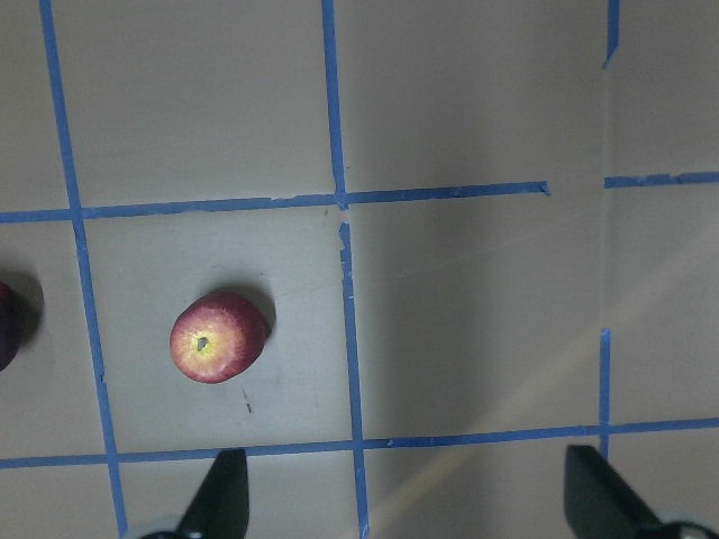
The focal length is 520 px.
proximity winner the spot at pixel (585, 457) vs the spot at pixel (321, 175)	spot at pixel (585, 457)
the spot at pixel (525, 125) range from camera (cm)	46
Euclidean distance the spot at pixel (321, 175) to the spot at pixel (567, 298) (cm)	25
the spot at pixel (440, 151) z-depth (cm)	46
